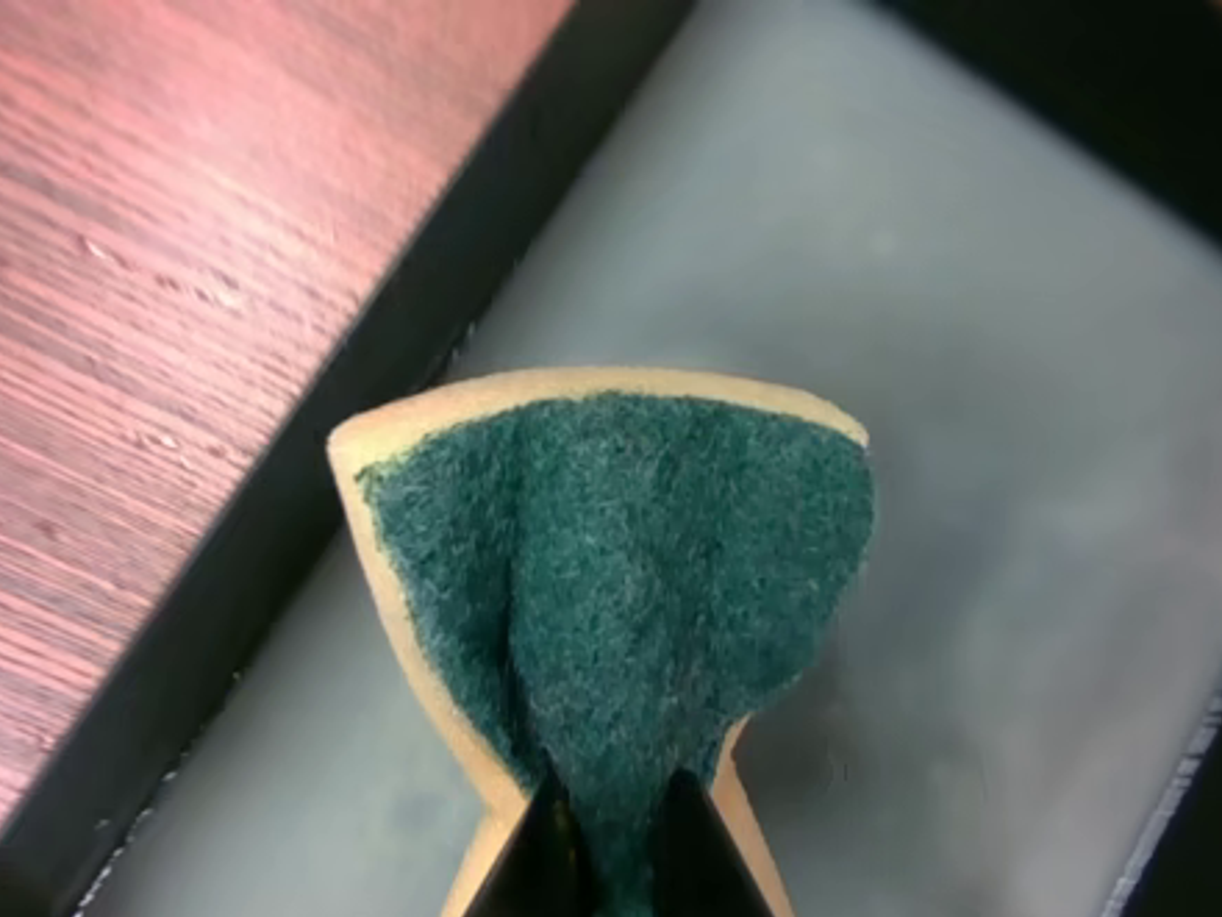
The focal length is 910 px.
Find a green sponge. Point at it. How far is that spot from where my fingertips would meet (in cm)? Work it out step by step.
Where the fingertips would meet: at (617, 821), depth ≈ 9.5 cm
Green sponge: at (620, 529), depth ≈ 8.4 cm
Forward = object depth − fingertip depth = 8.4 − 9.5 = -1.1 cm
Right of the fingertips ≈ 0.0 cm
Down from the fingertips ≈ -3.1 cm
Straight-line distance = √(forward² + right² + down²) = √((-1.1)² + 0.0² + (-3.1)²) = 3.3 cm
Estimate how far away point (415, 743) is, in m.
0.167
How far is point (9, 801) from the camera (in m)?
0.161
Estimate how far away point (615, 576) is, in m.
0.084
